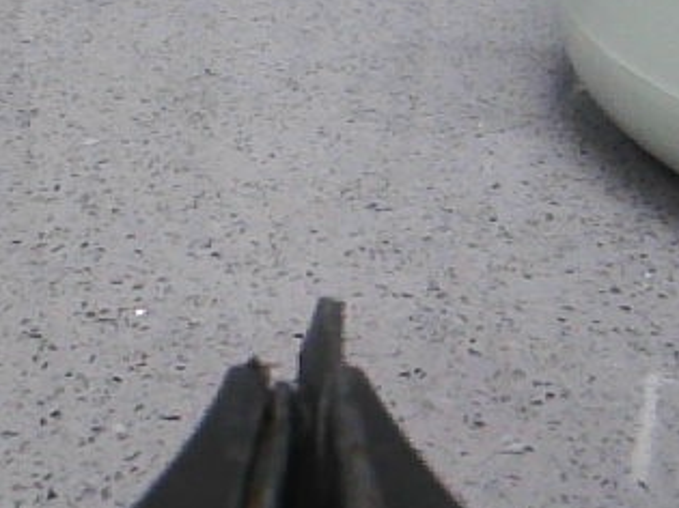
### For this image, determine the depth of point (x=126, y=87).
approximately 34.3 cm

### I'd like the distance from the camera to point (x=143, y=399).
approximately 21.6 cm

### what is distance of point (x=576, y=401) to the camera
approximately 22.9 cm

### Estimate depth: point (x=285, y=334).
approximately 23.8 cm

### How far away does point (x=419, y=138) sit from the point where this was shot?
approximately 33.2 cm

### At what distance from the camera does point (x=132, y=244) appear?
approximately 26.3 cm

